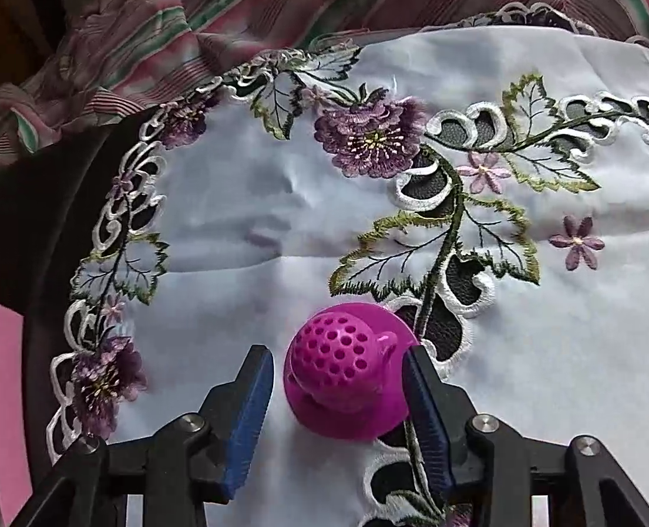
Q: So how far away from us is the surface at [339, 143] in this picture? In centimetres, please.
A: That's 19.4 cm.
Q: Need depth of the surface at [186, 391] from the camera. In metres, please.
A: 0.152 m or so.
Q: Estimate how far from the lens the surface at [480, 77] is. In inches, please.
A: It's about 7.5 in away.
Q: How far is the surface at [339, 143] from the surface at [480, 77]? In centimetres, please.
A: Just about 10.3 cm.
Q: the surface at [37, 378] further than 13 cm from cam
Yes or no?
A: yes
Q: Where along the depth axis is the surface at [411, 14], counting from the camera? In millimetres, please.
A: The depth is 289 mm.
